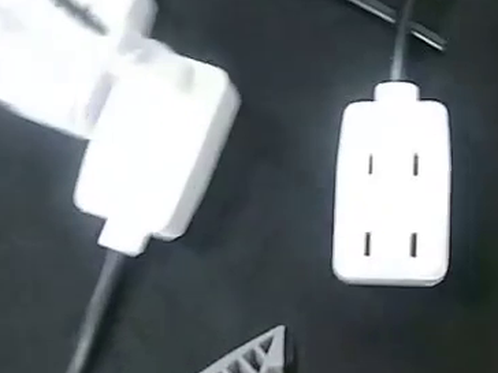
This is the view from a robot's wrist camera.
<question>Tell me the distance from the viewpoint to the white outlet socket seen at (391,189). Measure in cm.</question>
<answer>16.3 cm.</answer>
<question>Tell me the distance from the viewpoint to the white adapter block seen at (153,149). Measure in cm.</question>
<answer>16.7 cm.</answer>
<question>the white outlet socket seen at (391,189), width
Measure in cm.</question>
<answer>3.0 cm.</answer>
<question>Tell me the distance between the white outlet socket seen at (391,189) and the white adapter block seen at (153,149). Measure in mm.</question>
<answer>65 mm.</answer>
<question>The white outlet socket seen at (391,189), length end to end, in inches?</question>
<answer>2.3 in.</answer>
